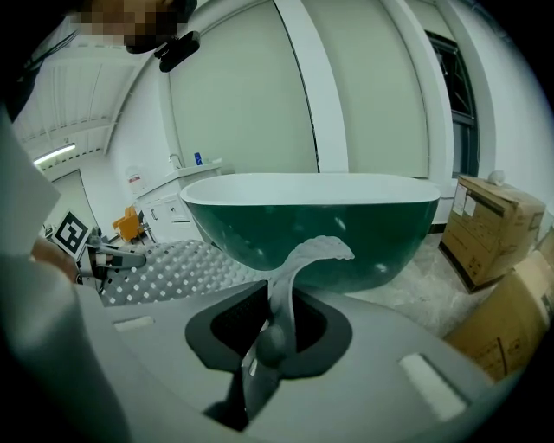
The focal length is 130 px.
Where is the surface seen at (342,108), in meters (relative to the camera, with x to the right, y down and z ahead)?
(0.484, -0.817, 0.732)

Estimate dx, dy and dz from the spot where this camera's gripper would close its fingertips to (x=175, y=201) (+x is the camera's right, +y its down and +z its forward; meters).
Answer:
(-0.725, -0.184, 0.699)

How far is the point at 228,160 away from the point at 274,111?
2.230ft

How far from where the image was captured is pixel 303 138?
0.961 metres

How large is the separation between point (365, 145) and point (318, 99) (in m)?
0.476

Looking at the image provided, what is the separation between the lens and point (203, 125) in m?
1.166

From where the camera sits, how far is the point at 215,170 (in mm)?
1053

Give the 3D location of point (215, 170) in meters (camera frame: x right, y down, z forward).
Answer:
(-0.538, -0.431, 1.064)

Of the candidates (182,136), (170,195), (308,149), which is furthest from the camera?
(182,136)

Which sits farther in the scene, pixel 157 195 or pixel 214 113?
pixel 214 113

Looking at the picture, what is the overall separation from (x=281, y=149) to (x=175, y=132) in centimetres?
135.7

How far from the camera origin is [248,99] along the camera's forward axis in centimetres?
93.1

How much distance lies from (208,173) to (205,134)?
2.180ft

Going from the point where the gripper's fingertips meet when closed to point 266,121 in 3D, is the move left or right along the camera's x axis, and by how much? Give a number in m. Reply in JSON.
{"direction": "left", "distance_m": 0.084}

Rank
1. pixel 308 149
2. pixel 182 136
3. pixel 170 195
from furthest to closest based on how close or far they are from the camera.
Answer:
pixel 182 136
pixel 308 149
pixel 170 195

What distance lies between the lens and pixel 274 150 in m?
1.080

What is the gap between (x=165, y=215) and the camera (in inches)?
36.97

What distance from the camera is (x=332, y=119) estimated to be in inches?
28.39

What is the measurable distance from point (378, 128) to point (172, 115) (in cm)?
197.6

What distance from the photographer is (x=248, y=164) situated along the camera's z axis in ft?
4.032

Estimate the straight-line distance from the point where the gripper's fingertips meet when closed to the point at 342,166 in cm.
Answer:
97.1

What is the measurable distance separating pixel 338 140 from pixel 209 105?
132.8 cm

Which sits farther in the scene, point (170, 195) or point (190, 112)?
point (190, 112)

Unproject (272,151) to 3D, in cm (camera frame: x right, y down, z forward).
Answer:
(-3.9, -60.5, 109.5)

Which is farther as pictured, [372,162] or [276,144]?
[276,144]

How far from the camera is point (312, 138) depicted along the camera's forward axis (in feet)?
2.757
